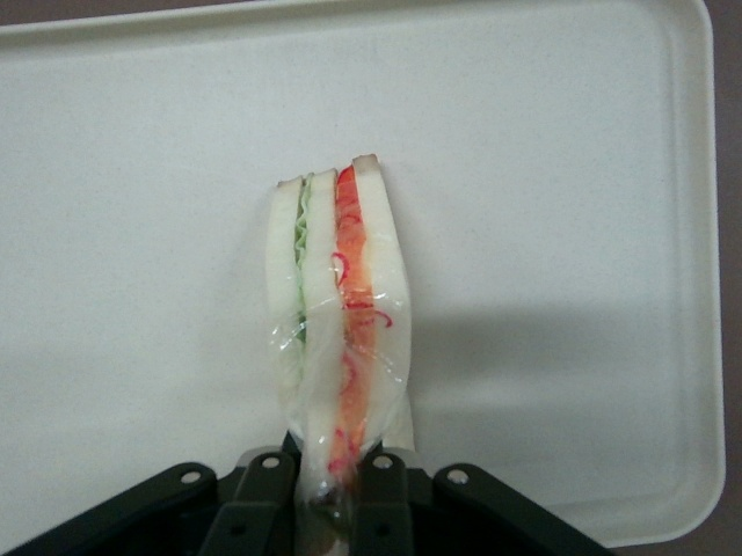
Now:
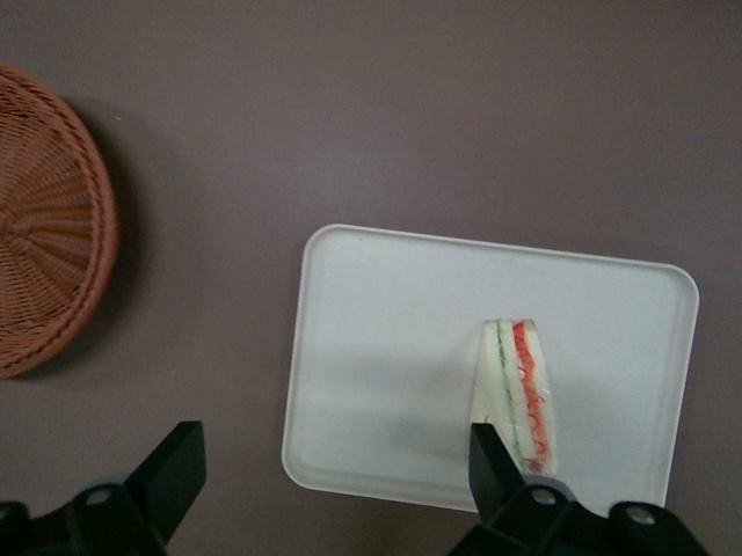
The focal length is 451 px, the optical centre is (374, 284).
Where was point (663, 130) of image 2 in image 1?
out of view
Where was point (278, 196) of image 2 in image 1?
out of view
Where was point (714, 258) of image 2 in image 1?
out of view
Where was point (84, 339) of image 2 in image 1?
out of view
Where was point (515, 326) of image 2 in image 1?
[340, 176]
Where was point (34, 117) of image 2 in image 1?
out of view
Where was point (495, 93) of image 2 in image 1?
out of view
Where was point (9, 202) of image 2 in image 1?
out of view
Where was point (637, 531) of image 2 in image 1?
on the gripper
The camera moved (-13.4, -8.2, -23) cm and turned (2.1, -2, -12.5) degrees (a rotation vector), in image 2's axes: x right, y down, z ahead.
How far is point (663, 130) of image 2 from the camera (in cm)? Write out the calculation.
In image 1: out of view, so can't triangulate
Depth ≈ 42.4 cm
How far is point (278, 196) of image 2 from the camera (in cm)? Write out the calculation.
In image 1: out of view, so can't triangulate
Depth ≈ 44.4 cm
